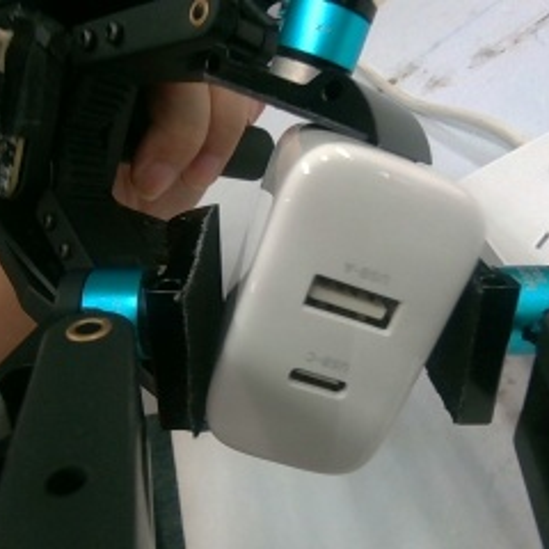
Going from the bottom of the image toward the top, which do you get to later: the charger or the smaller USB-C port at (300, 376)? Answer: the charger
With scissors working down from the picture's top, which of the charger or the smaller USB-C port at (300, 376) do they reach first? Answer: the charger
